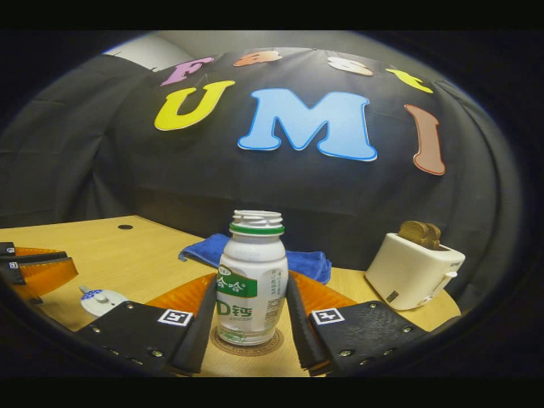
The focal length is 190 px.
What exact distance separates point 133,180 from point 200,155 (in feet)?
1.343

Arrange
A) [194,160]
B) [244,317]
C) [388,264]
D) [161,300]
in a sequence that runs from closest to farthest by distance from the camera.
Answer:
[161,300], [244,317], [388,264], [194,160]

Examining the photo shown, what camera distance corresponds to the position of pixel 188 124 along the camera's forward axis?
0.547 m

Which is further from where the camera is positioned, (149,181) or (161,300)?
(149,181)

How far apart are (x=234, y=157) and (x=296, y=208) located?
0.231 metres

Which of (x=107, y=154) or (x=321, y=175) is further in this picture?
(x=107, y=154)

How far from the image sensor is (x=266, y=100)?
47.0 cm

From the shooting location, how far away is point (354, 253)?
0.443 meters

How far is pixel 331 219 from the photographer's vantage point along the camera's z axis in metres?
0.446

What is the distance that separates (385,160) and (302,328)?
1.536ft

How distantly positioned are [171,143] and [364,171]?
24.48 inches

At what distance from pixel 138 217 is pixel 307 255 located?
71.2 cm

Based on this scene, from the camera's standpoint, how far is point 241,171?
0.499m

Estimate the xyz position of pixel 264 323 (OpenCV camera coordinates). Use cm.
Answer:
(-0.2, 10.6, 11.9)

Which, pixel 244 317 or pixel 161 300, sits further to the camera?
pixel 244 317

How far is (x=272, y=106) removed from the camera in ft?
1.528

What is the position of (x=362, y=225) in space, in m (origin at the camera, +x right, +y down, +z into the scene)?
(0.230, 0.055, 0.427)

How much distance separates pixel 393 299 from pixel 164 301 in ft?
1.247

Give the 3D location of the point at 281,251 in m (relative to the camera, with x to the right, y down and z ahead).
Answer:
(0.008, 0.037, 0.126)

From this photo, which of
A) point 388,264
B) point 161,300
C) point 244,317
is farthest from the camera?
point 388,264

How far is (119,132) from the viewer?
0.617 meters

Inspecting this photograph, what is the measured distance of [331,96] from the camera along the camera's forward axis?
0.423 m

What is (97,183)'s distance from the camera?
0.608 m
